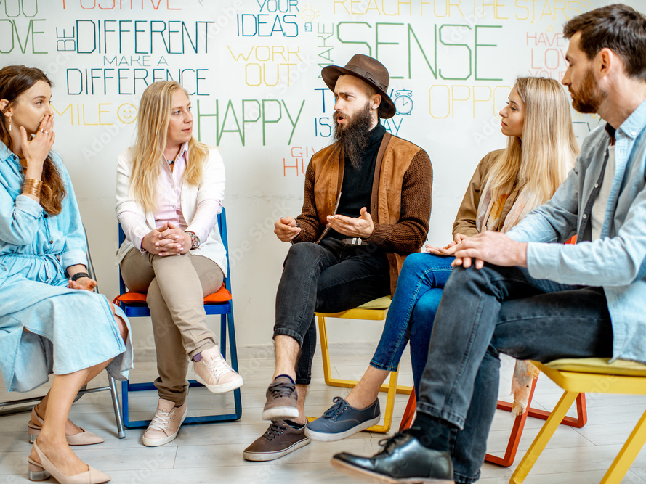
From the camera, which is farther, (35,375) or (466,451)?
(35,375)

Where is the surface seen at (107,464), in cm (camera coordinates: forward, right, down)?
(200, -77, 80)

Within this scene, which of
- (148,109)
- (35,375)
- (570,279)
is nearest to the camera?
(570,279)

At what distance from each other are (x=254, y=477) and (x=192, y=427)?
54cm

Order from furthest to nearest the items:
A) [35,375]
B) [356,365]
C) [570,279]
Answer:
[356,365] → [35,375] → [570,279]

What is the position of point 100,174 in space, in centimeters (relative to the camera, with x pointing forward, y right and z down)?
(304, -121, -37)

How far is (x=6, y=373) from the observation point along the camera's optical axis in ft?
6.36

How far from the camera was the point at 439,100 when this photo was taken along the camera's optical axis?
3.21 metres

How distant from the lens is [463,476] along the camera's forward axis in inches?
60.8

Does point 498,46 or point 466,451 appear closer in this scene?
point 466,451

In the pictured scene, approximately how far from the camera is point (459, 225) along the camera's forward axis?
8.10ft

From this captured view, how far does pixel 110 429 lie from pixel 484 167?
6.41 ft

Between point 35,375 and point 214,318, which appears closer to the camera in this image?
point 35,375

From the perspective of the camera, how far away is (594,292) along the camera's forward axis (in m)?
1.52

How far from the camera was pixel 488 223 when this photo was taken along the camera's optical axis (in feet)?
7.58

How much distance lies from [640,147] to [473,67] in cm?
187

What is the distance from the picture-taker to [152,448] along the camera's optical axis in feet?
7.05

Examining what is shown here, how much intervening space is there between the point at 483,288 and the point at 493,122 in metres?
2.00

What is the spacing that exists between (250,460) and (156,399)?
2.71 ft

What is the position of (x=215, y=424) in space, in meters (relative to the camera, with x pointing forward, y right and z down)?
(2.37, -0.46, 0.77)

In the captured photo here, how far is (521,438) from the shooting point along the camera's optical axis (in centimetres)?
222

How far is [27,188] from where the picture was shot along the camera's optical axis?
6.87ft

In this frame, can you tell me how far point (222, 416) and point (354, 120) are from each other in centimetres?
146
